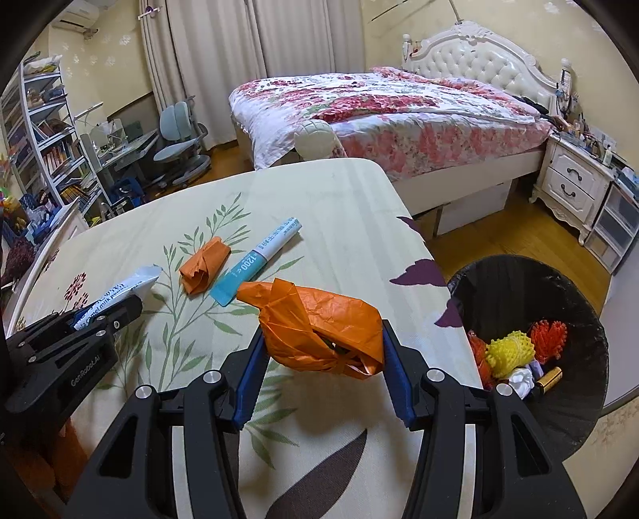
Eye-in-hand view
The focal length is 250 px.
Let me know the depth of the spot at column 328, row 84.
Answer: 107.4 cm.
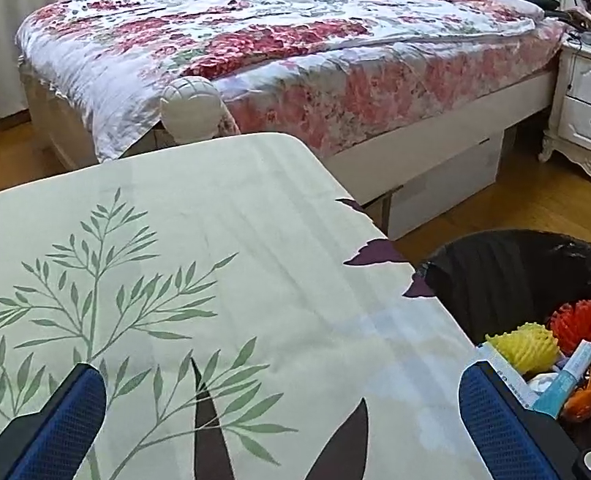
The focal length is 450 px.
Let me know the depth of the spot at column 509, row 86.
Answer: 134.0 cm.
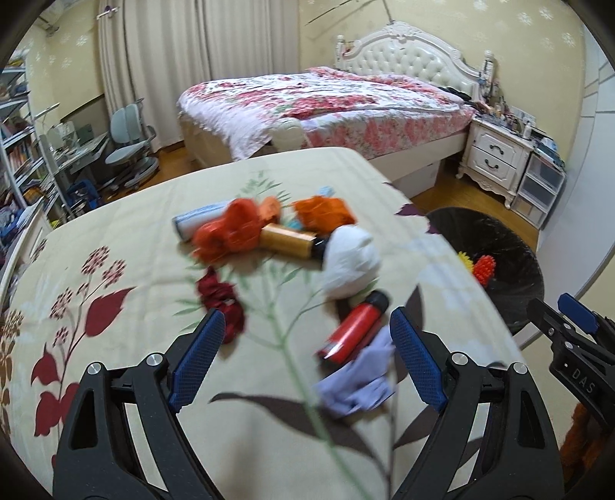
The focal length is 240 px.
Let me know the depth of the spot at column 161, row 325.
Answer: 17.3 cm.
